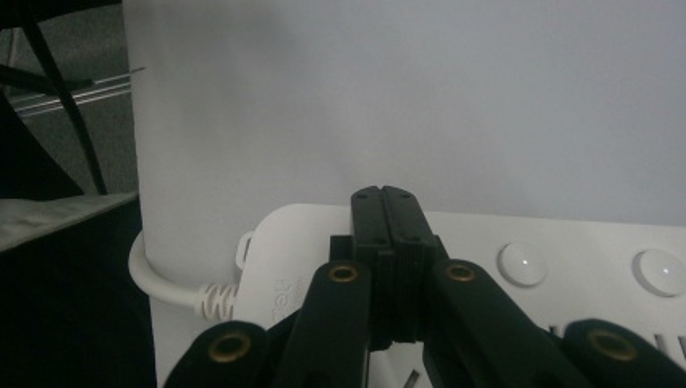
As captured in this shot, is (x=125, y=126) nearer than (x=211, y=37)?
No

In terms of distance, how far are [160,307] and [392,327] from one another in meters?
0.105

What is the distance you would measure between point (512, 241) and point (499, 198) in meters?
0.047

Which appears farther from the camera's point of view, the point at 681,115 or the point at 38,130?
the point at 38,130

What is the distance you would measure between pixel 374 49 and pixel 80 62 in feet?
4.590

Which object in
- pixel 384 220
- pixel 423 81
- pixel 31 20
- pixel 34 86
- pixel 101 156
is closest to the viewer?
pixel 384 220

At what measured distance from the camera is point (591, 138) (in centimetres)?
17.3

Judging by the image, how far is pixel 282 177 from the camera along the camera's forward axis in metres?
0.165

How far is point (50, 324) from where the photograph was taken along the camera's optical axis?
0.577ft

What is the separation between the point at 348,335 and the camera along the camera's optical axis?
53 mm

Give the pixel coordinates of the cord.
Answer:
(173, 290)

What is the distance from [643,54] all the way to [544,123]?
0.084 m

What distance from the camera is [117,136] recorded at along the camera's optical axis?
3.434 feet

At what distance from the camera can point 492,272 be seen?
111 millimetres

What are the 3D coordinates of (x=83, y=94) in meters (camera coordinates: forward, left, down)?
(1.127, 0.837, -0.320)

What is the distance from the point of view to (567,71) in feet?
0.634

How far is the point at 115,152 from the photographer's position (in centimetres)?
102.0

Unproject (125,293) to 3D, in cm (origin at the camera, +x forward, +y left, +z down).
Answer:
(20.3, 12.6, 5.8)
